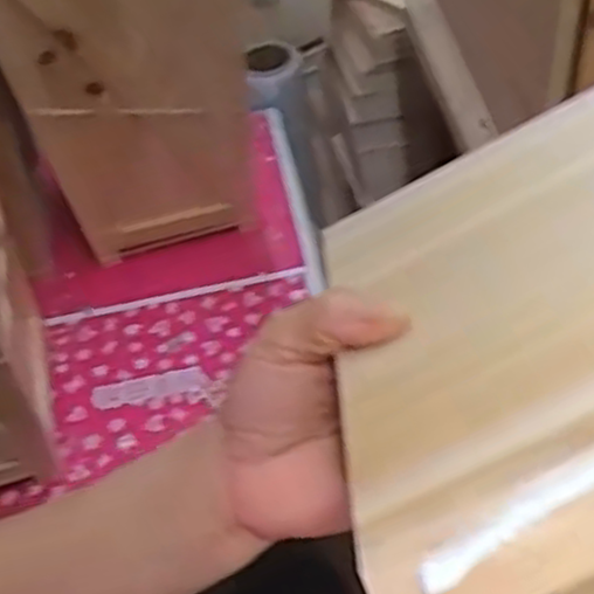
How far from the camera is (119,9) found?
0.822 m

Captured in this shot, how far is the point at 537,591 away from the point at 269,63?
45.04 inches

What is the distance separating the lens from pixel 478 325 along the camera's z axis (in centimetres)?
29.9

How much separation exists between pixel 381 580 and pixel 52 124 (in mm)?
754

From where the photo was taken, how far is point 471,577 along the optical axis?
22.5 centimetres

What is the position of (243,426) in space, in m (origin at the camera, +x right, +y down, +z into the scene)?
(-0.021, 0.052, 0.355)

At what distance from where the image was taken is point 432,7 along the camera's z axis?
0.975 metres

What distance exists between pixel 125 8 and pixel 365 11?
1.129 ft

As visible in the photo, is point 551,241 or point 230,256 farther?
point 230,256

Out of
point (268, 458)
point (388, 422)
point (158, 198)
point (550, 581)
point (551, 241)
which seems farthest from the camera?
point (158, 198)

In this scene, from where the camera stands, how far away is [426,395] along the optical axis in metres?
0.282

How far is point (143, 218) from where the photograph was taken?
3.386 feet

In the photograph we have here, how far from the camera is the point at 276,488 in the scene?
35.2cm

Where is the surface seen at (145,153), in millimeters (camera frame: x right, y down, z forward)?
(-167, -159, 957)

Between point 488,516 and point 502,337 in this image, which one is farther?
point 502,337

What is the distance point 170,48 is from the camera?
34.14 inches

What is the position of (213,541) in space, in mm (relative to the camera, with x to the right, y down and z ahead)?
(-34, 100, 365)

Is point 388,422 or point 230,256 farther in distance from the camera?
point 230,256

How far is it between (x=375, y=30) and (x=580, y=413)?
88.4 cm

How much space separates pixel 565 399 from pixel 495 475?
0.030 m

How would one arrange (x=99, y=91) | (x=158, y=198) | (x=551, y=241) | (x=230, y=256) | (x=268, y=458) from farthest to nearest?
(x=230, y=256) > (x=158, y=198) > (x=99, y=91) > (x=268, y=458) > (x=551, y=241)

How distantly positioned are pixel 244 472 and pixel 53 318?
0.728 meters

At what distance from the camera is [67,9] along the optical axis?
0.800 m
